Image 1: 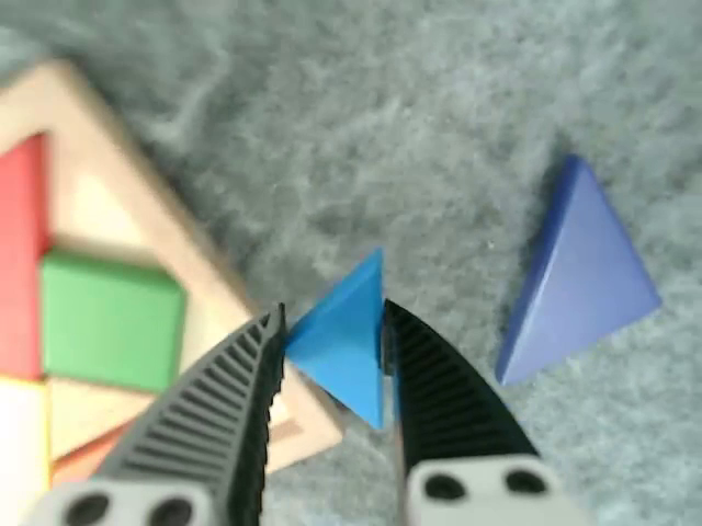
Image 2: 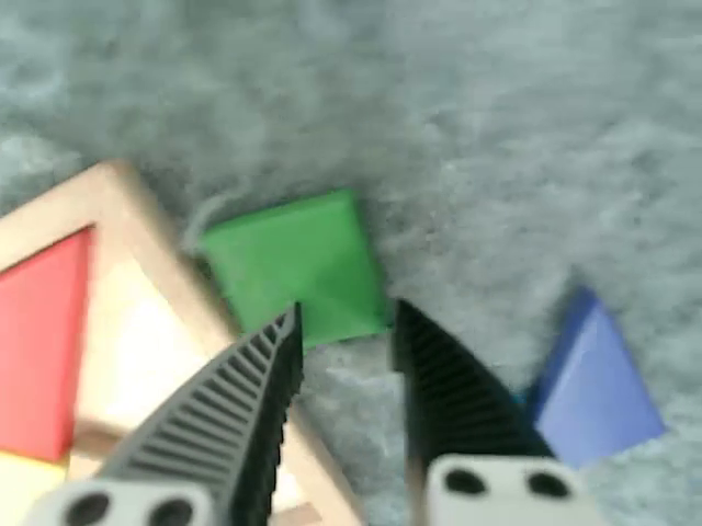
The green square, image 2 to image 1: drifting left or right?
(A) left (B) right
(A) left
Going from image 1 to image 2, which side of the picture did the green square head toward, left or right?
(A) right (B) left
(A) right
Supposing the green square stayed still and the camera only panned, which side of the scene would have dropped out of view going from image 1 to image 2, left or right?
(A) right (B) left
(A) right
